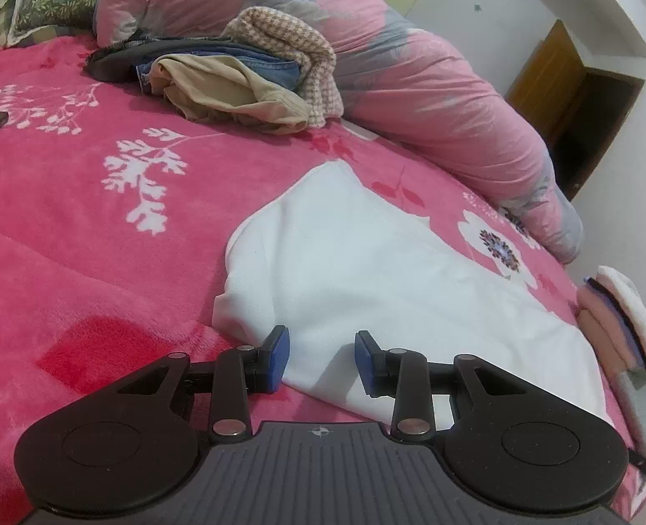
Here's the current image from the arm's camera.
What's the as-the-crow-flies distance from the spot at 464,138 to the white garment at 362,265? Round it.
24 inches.
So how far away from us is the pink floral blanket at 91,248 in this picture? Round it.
5 inches.
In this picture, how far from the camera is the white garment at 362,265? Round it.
9 inches.
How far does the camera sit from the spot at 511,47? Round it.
69 inches.
